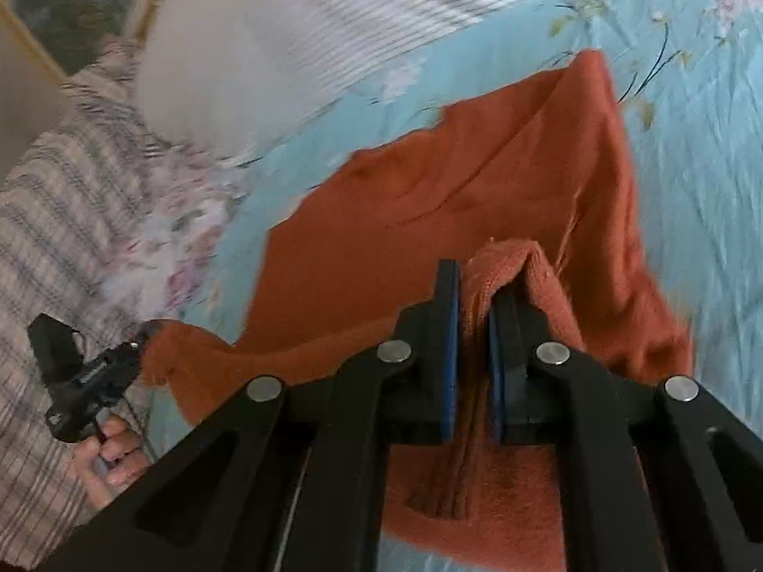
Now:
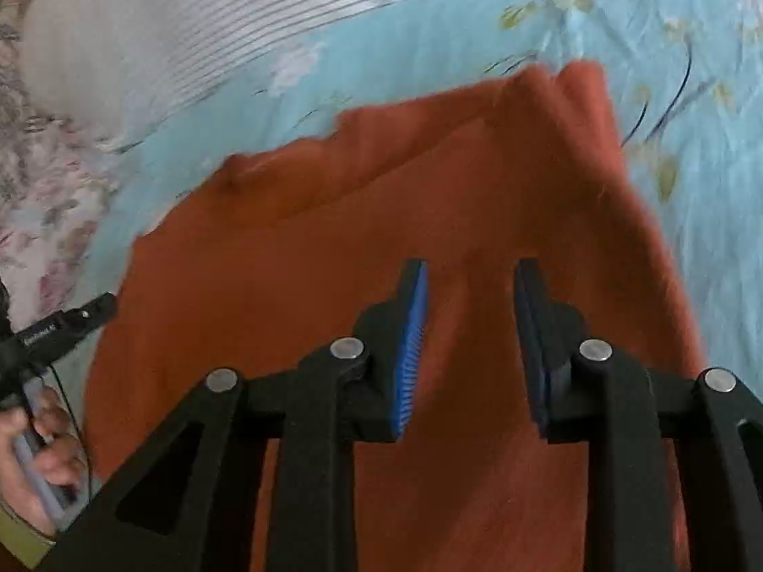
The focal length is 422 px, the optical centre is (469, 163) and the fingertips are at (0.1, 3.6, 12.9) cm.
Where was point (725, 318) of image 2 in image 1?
[685, 194]
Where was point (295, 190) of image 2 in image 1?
[413, 169]
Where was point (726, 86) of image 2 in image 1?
[687, 52]
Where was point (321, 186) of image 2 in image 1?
[433, 163]
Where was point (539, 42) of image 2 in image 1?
[573, 42]
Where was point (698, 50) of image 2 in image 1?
[672, 32]
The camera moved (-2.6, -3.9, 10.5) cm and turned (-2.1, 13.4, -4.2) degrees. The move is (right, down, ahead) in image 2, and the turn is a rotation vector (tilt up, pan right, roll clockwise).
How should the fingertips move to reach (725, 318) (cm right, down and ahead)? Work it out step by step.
In image 1: (685, 194)
Lens distortion: too large to triangulate
Depth ≈ 11.9 cm
Right of the camera ≈ 8.9 cm
Down from the camera ≈ 5.4 cm
Offset = (right, down, depth) - fingertips = (8.9, 5.4, 11.9) - (0.1, 3.6, 12.9) = (8.8, 1.8, -1.0) cm
Between the fingers? no
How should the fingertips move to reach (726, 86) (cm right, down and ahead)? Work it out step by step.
In image 1: (687, 52)
Lens distortion: noticeable, but triangulation still works here
Corrected for the turn = (687, 52) rotated by (2.1, -13.4, 4.2) degrees = (582, 57)
Parallax in x = 582 - 726 = -144 px
Pixels from centre = 582 - 469 = 113 px
Depth = (focal length · move right - pixels from centre · move ahead) / parallax = (422 · (-2.6) - 113 · 10.5) / (-144) = (-1097.2 - 1186.5) / (-144) = -2283.7 / (-144) = 15.9 cm
Right of the camera ≈ 11.4 cm
Down from the camera ≈ -3.4 cm
Offset = (right, down, depth) - fingertips = (11.4, -3.4, 15.9) - (0.1, 3.6, 12.9) = (11.3, -7.0, 3.0) cm
Between the fingers? no
